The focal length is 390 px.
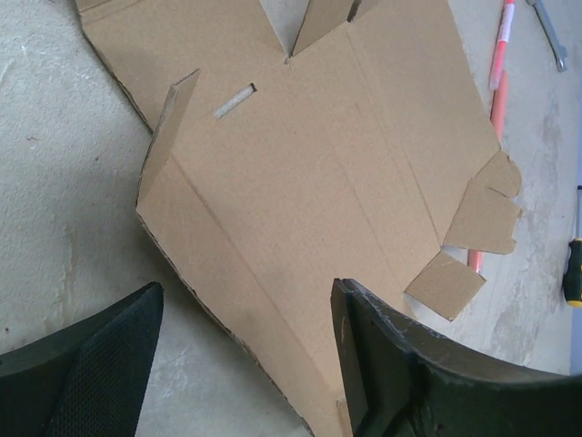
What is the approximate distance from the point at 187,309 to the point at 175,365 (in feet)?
0.08

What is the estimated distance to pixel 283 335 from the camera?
0.20m

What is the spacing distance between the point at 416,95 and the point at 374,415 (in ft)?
0.83

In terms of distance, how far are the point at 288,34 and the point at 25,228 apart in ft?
0.52

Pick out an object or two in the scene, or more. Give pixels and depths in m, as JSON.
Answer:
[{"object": "screwdriver", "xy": [576, 264], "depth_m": 0.576}]

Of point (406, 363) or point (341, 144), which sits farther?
point (341, 144)

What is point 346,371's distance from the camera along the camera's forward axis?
0.13m

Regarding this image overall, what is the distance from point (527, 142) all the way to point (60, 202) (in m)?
0.50

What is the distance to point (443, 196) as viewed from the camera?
316 mm

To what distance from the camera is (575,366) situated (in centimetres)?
62.0

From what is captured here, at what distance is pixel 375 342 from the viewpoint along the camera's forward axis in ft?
0.31

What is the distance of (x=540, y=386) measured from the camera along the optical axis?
0.04m

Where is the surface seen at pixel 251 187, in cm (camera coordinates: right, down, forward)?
(-2.0, -1.5, 19.1)

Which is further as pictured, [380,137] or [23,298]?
[380,137]

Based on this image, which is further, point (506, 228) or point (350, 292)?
point (506, 228)

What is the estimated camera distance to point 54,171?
0.434ft

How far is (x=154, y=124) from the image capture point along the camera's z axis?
0.16 m

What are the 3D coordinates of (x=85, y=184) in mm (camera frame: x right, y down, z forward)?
(-76, -12, 139)
